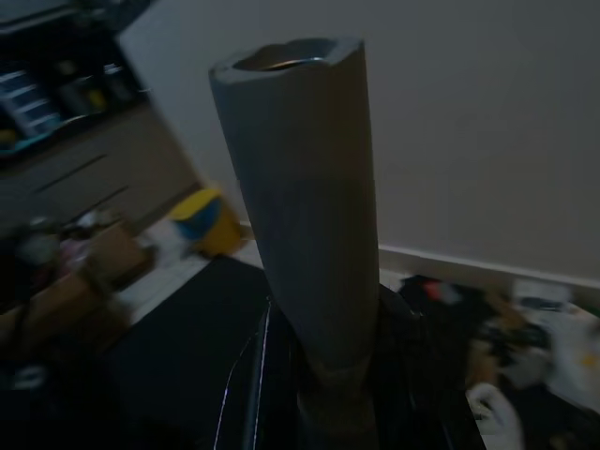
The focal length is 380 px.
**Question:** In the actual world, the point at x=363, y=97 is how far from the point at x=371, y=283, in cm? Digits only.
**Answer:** 3.3

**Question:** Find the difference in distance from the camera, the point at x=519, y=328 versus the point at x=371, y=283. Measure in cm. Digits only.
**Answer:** 72.5

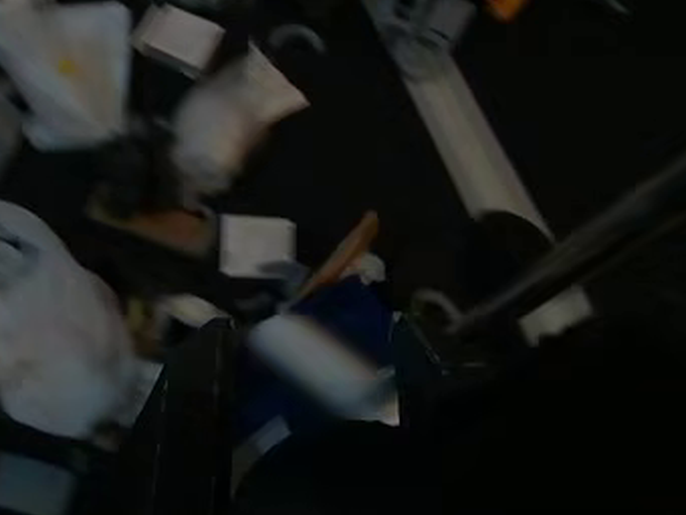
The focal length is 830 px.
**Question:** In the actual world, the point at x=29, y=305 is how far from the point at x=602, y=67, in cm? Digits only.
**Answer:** 63.7

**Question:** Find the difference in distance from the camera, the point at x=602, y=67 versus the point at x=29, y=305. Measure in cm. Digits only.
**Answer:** 25.0

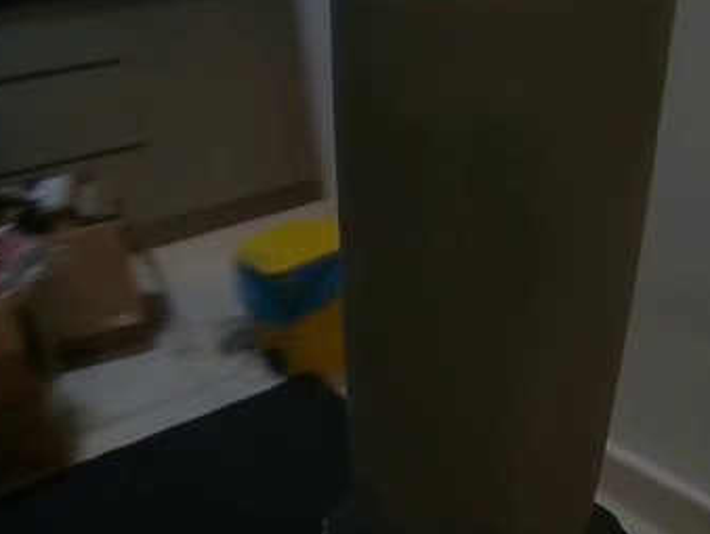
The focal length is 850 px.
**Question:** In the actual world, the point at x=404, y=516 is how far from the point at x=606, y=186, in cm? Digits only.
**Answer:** 3.2

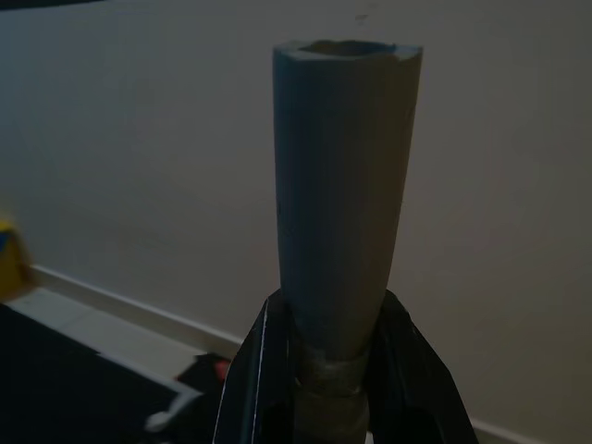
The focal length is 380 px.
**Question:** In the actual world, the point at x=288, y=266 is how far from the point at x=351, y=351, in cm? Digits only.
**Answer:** 2.3

